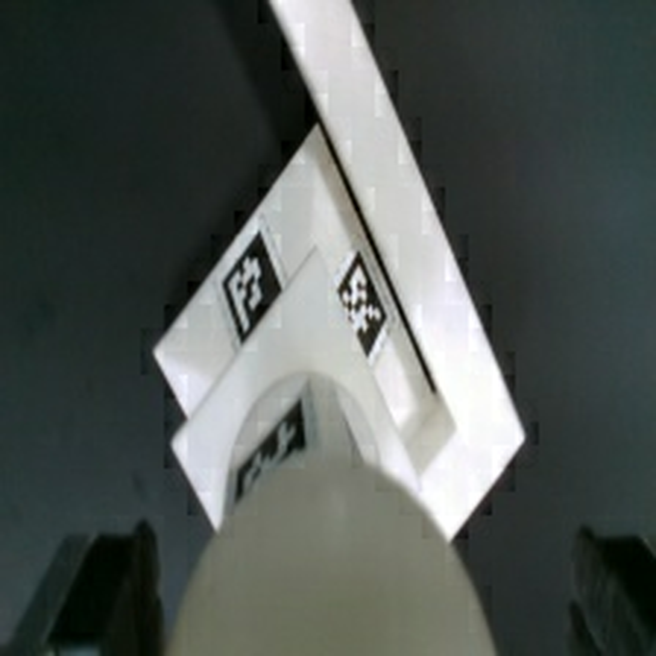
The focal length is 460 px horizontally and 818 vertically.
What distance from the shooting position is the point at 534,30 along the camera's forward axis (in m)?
0.19

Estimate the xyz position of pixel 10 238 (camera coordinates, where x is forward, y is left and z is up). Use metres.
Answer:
(0.187, 0.130, 0.019)

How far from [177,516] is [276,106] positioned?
10.9 cm

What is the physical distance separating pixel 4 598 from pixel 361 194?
0.611 feet

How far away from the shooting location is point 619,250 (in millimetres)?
206

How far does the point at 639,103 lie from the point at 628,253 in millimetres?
36

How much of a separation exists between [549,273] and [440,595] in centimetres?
16.0

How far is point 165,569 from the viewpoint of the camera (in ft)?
0.68

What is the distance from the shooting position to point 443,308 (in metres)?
0.17

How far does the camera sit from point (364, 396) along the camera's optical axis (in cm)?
14.1

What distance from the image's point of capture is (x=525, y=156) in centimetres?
19.8

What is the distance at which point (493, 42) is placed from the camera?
0.630 feet

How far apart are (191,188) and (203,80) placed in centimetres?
2.5

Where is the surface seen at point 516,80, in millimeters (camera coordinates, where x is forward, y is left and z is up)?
(194, -77, 57)

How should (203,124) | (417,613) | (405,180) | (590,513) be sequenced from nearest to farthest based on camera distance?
(417,613), (405,180), (203,124), (590,513)

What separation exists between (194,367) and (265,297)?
33mm

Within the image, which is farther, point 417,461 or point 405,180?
point 417,461

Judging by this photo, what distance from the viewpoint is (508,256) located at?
0.20 metres

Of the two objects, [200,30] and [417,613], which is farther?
[200,30]

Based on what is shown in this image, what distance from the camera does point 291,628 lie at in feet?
0.22

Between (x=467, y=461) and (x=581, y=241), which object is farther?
(x=581, y=241)

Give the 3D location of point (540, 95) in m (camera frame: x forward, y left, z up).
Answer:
(0.196, -0.088, 0.054)

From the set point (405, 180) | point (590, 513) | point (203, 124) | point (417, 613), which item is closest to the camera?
point (417, 613)
